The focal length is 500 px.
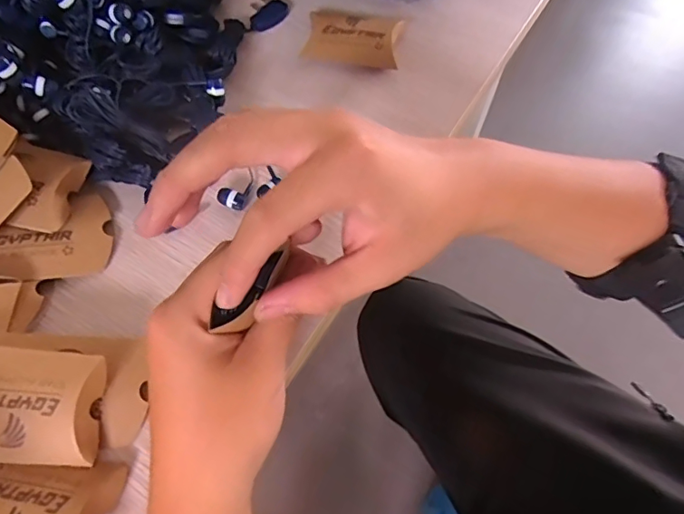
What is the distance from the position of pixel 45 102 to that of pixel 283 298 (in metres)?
0.23

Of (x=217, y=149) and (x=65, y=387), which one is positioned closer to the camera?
(x=217, y=149)

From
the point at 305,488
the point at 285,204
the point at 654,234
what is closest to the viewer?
the point at 285,204

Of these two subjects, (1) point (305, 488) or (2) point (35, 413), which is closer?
(2) point (35, 413)

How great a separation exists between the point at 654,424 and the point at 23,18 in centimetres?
57.3

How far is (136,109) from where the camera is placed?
0.33 meters

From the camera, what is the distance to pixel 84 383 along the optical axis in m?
0.25

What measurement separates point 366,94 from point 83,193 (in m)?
0.21

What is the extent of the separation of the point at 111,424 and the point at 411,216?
0.19 m

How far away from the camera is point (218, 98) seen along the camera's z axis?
1.133 ft

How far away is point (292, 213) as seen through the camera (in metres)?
0.20

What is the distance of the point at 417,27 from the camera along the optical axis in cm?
41.6

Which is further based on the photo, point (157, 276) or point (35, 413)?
point (157, 276)

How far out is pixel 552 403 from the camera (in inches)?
17.97

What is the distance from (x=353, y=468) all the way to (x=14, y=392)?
0.79 m

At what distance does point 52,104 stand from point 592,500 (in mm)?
496

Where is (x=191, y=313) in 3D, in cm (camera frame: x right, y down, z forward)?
(-6.5, 2.4, 21.6)

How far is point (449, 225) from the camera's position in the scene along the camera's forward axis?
0.24 meters

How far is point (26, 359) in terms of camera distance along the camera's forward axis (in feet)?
0.83

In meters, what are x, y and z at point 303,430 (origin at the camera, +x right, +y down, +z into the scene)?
(-0.075, 0.333, 0.965)

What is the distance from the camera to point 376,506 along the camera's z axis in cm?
92.0

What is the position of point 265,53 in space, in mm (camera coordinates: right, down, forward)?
(-61, -163, 407)

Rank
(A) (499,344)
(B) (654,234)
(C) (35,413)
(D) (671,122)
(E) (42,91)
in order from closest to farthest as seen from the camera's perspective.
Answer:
(C) (35,413) → (B) (654,234) → (E) (42,91) → (A) (499,344) → (D) (671,122)
